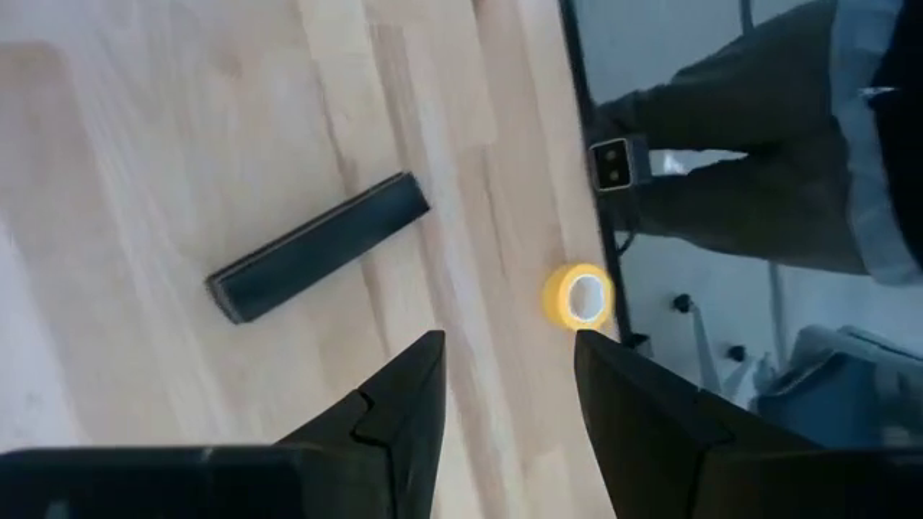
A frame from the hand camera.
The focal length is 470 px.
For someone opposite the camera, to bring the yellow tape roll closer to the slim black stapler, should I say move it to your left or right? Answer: right
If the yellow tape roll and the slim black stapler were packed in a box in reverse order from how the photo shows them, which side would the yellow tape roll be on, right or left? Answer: left
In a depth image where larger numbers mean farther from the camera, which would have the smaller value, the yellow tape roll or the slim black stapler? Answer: the slim black stapler
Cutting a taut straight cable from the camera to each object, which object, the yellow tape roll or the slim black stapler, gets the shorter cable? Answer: the slim black stapler
